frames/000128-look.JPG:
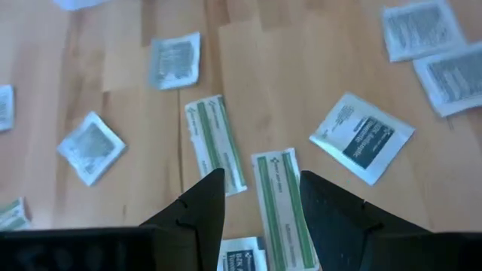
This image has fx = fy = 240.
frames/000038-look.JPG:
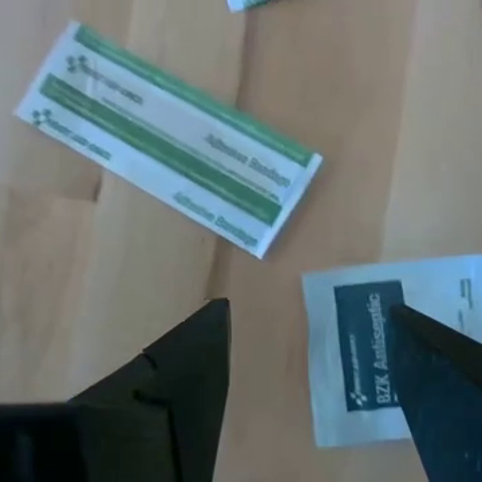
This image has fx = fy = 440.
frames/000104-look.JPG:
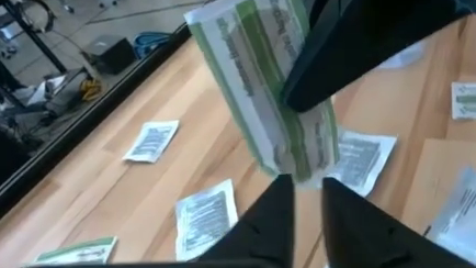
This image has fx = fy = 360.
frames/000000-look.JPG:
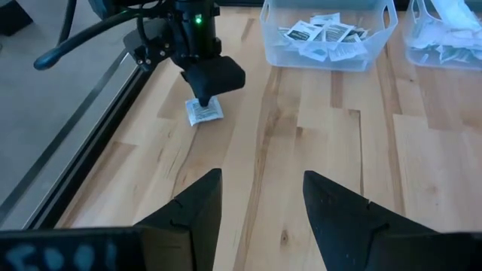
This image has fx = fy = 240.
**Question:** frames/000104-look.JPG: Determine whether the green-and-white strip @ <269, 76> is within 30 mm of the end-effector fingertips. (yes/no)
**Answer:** no

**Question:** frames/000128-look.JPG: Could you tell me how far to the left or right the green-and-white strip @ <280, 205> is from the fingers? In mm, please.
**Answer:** right 18 mm

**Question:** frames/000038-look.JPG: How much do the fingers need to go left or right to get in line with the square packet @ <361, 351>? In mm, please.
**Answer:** right 15 mm

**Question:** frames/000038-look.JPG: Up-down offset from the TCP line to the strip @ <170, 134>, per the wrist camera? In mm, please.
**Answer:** up 42 mm

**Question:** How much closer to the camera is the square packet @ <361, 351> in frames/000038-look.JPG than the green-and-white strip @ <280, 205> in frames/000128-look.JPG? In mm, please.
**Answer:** 56 mm

